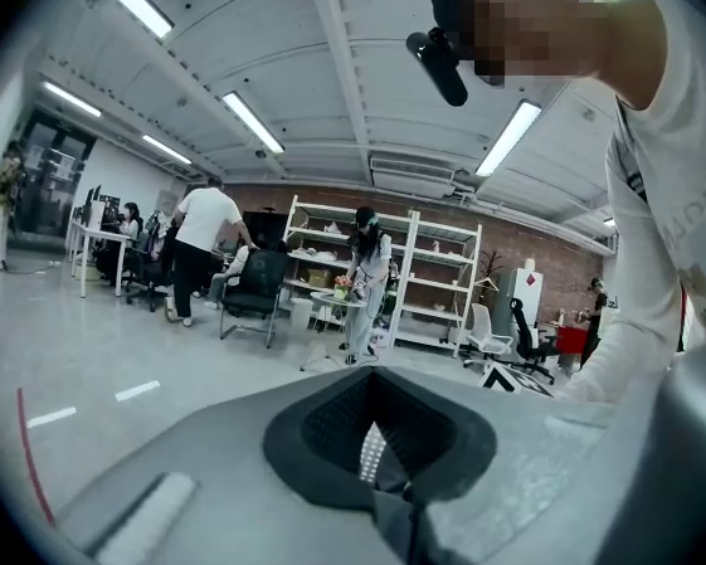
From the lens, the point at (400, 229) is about 307.8 cm away.
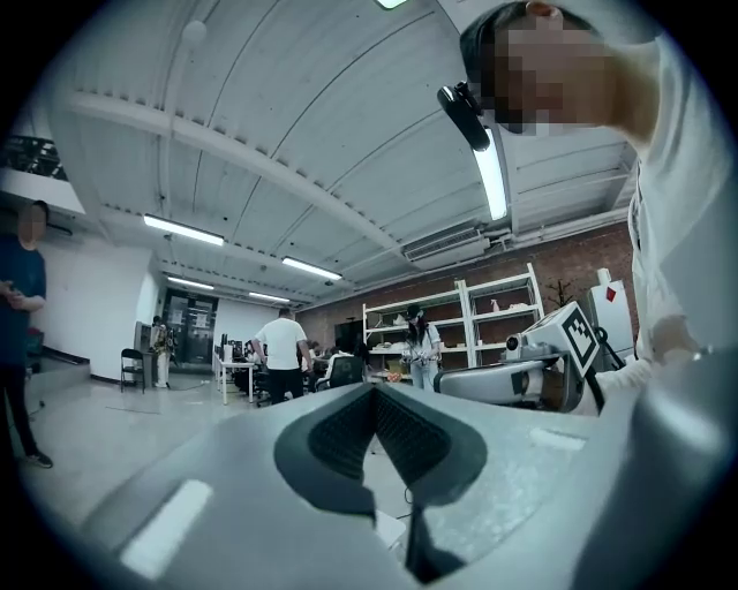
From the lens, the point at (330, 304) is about 556.0 cm away.
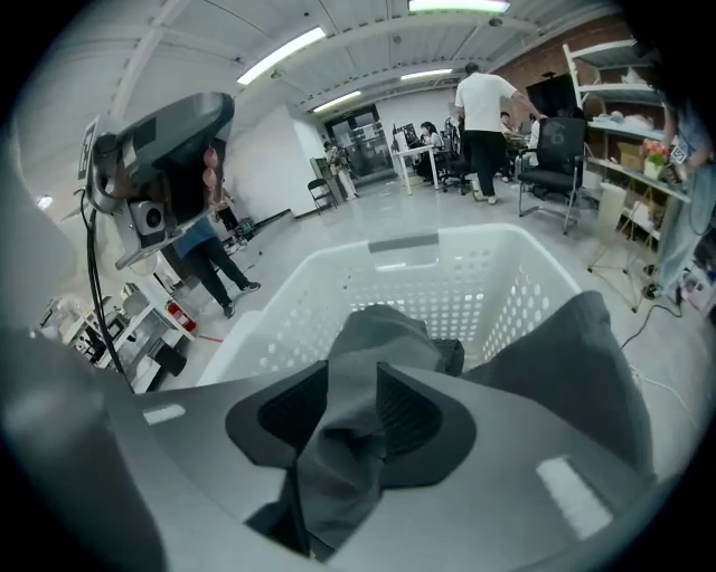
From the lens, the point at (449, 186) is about 231.9 cm away.
